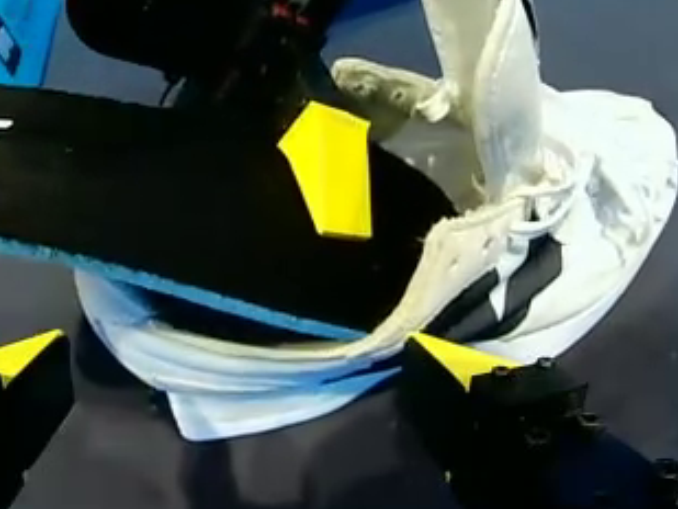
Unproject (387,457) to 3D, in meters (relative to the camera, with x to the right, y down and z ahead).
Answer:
(0.024, 0.089, 0.190)

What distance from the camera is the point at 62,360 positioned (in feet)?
0.316

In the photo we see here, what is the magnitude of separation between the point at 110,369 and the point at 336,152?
0.570 ft

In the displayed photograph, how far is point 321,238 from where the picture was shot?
0.131 metres

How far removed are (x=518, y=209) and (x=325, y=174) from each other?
0.062 metres

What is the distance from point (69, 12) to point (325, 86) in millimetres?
109

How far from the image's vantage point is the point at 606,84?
0.916 ft

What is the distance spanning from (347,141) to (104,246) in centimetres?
7.9

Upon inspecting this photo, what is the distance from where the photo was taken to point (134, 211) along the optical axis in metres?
0.100

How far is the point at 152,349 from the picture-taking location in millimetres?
138

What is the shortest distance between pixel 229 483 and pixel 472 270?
5.52 inches

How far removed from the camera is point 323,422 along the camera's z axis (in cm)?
20.1

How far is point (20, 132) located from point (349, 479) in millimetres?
180

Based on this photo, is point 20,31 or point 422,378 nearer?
point 422,378

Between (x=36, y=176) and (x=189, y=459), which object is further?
(x=189, y=459)

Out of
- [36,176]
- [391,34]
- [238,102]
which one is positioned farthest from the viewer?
[391,34]

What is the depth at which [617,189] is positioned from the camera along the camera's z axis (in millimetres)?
157

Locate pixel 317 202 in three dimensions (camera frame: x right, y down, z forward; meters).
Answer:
(-0.006, -0.015, 0.132)

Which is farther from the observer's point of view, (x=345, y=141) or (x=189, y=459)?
(x=189, y=459)

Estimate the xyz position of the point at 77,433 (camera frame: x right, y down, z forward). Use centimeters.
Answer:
(-12.8, 10.1, 20.4)

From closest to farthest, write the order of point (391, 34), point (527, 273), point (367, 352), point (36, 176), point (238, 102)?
point (36, 176), point (367, 352), point (527, 273), point (238, 102), point (391, 34)

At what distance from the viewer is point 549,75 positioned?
291 mm

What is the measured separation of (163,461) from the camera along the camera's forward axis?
0.195 m
